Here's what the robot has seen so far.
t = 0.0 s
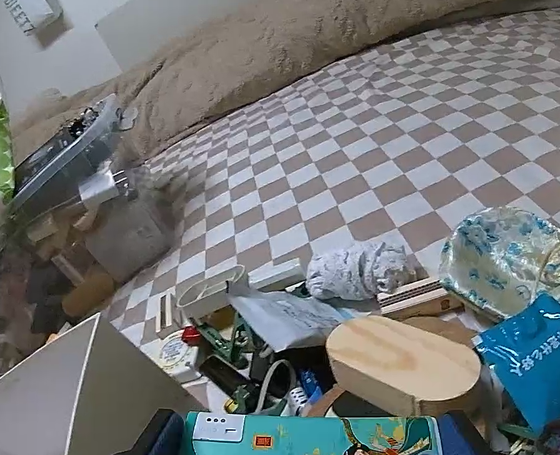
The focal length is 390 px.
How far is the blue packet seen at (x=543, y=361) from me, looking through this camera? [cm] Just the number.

14.8

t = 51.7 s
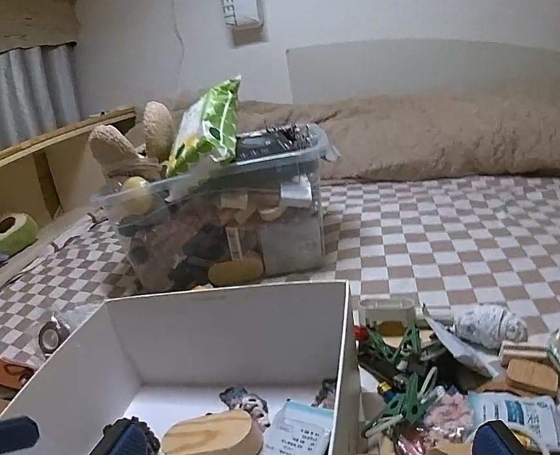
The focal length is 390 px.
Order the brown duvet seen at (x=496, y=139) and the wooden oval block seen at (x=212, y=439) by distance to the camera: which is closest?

wooden oval block

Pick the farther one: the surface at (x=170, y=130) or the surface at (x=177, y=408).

surface at (x=170, y=130)

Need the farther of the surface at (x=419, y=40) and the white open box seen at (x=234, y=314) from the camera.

surface at (x=419, y=40)

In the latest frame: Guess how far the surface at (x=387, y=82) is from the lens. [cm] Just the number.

119.4

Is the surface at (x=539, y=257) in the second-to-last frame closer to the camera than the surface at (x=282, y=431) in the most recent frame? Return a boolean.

True

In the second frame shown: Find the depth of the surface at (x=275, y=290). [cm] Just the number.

33.8

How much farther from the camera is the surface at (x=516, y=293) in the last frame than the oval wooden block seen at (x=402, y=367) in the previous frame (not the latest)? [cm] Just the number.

27.3

